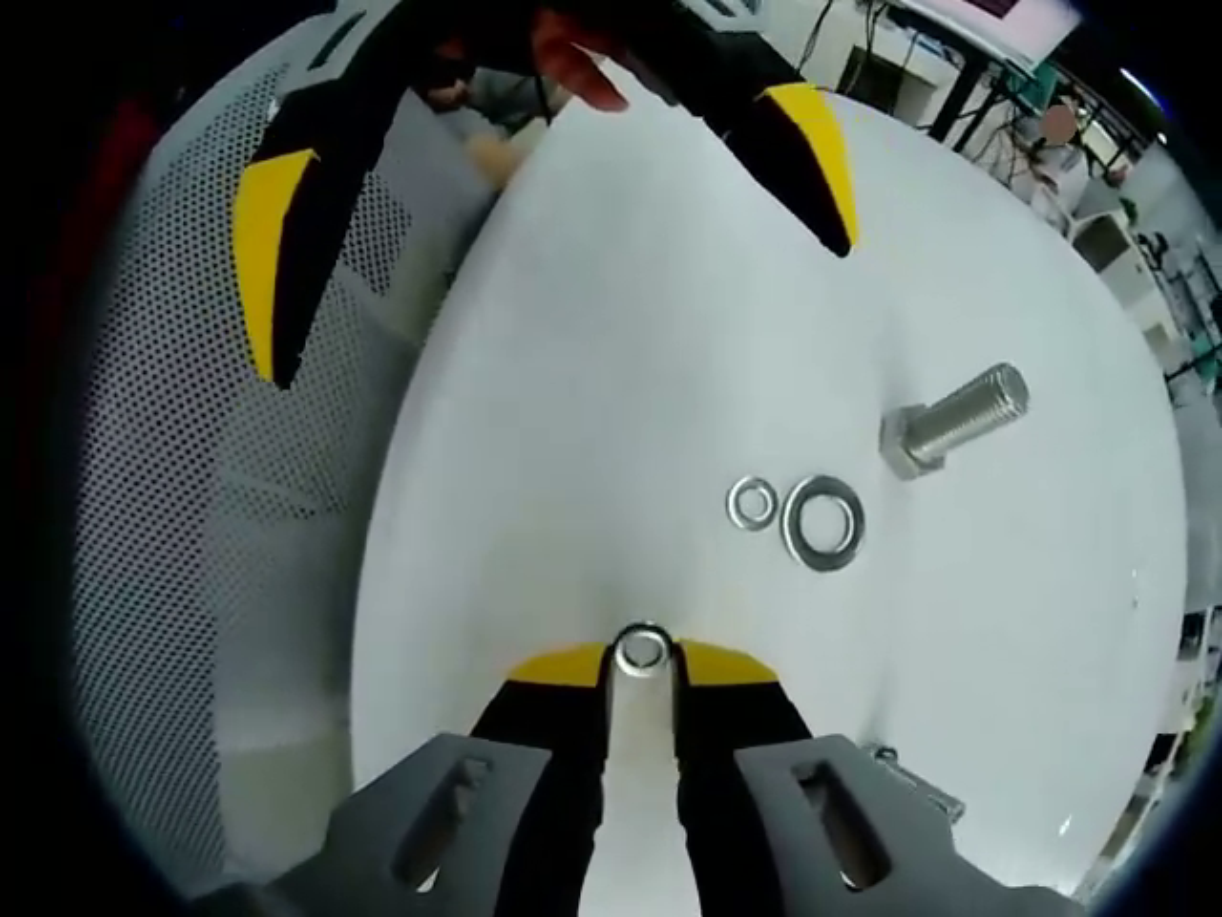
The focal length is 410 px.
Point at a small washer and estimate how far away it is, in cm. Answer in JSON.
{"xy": [755, 501], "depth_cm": 13.9}
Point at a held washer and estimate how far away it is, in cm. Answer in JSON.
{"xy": [644, 652], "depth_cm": 12.6}
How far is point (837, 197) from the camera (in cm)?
7.2
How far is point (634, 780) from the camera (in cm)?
11.4
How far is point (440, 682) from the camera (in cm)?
12.3
